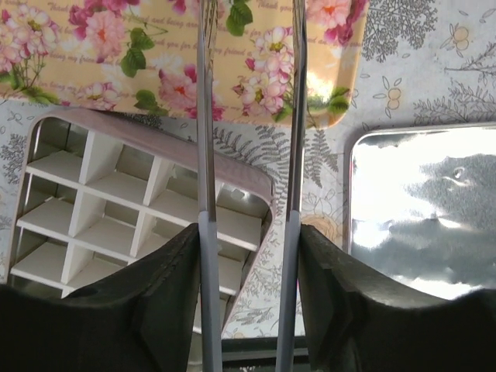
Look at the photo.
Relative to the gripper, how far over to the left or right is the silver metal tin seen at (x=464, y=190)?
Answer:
right: 179mm
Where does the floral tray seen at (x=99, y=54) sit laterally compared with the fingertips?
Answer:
left: 121mm
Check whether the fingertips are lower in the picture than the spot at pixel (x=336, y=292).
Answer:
no
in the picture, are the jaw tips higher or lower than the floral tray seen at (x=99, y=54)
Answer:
lower
